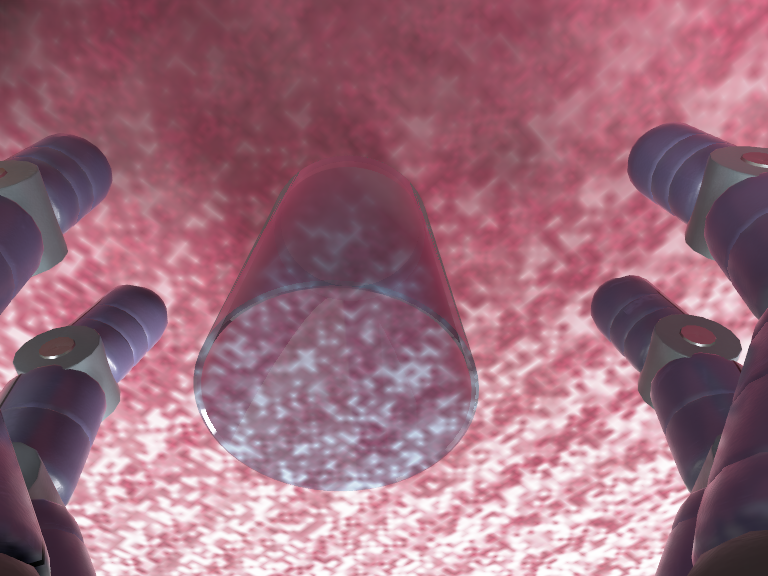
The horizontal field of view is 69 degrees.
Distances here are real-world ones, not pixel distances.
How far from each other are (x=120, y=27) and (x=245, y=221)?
7.5 cm

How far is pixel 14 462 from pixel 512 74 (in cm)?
17.7

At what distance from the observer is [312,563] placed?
0.341 meters

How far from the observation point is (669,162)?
0.416ft

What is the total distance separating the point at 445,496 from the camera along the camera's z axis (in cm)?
30.8

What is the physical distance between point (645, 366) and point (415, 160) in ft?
0.348

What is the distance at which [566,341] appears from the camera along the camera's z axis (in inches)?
9.87

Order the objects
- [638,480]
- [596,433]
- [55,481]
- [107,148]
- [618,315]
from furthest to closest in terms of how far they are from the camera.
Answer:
[638,480]
[596,433]
[107,148]
[618,315]
[55,481]

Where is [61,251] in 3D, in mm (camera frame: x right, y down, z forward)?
(-70, -8, 121)

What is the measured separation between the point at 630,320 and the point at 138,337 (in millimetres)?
132

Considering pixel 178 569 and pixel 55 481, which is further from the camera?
pixel 178 569

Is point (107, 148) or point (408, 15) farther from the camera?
point (107, 148)

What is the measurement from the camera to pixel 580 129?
0.652 ft

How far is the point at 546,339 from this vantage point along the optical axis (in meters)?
0.250

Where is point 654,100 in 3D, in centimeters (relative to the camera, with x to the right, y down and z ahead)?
(9.4, -6.5, 19.4)

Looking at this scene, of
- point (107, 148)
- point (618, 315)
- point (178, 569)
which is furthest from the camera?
point (178, 569)

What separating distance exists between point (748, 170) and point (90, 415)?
0.485 ft

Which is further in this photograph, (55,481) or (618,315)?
(618,315)

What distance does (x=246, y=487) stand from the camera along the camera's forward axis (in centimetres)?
30.1

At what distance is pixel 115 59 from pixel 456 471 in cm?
24.2

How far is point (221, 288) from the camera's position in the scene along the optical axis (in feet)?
0.763

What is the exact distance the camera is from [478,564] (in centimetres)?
34.4

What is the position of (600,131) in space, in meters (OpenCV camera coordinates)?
(0.077, -0.056, 0.199)
